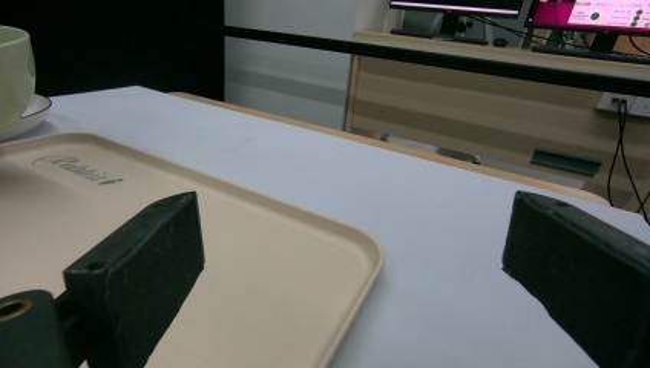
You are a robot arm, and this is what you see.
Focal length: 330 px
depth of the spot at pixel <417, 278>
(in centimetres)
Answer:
22.8
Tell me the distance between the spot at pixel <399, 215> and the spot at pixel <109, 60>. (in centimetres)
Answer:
131.5
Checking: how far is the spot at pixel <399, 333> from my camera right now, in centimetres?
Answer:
18.4
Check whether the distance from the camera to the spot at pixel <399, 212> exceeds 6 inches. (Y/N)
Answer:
Y
